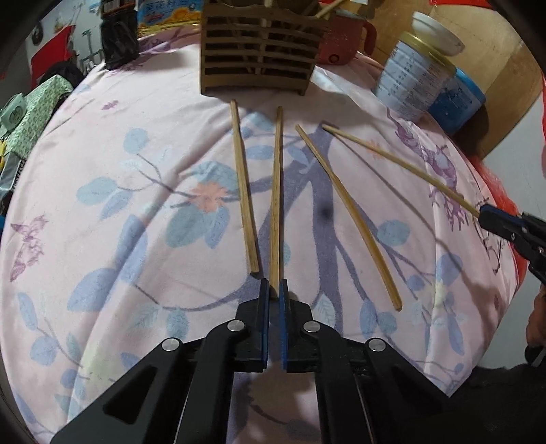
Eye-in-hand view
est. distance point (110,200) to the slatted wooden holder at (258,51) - 21 centimetres
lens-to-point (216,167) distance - 16 centimetres
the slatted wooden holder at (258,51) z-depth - 17 centimetres
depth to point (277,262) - 14 centimetres
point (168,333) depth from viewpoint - 10 centimetres
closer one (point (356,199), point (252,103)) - point (356,199)
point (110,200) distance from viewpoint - 13 centimetres
